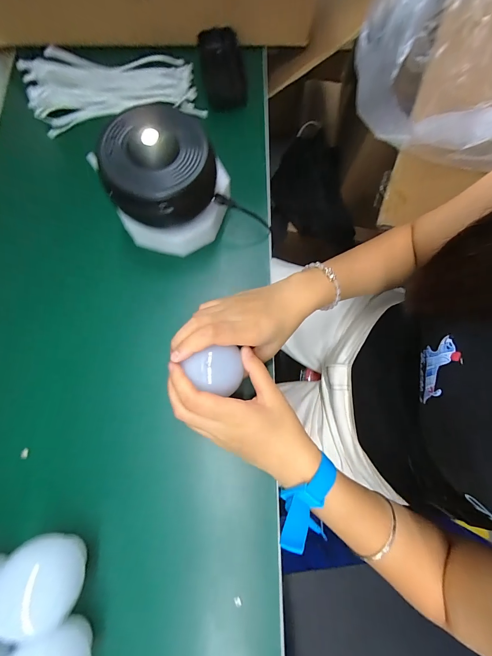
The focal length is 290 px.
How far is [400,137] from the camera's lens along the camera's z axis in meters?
0.333

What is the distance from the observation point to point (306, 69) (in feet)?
1.368

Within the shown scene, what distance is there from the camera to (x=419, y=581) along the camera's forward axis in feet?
0.834

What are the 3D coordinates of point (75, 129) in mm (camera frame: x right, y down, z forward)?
(-222, -258, 378)

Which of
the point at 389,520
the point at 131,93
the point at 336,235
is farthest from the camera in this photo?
the point at 336,235

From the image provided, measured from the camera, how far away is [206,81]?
1.263 feet

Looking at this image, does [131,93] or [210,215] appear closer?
[210,215]

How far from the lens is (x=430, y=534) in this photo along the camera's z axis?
0.900 feet

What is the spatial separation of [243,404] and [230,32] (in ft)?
1.570

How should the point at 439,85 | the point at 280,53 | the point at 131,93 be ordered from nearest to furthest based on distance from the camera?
the point at 439,85, the point at 131,93, the point at 280,53

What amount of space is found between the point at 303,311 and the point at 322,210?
0.462m

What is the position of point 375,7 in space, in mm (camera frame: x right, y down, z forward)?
(145, -358, 325)

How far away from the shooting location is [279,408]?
25.6 centimetres

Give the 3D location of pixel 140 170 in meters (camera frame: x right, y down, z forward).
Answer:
(-0.091, -0.136, 0.252)

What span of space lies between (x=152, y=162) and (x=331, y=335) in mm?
385

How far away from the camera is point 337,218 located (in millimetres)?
658

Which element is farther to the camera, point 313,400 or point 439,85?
point 313,400

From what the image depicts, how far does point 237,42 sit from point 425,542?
24.63 inches

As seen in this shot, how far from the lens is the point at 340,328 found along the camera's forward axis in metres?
0.512

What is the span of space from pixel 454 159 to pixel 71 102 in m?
0.489

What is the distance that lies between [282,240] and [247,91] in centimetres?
34.4

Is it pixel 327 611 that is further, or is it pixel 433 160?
pixel 327 611

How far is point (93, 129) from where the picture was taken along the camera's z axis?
381 mm
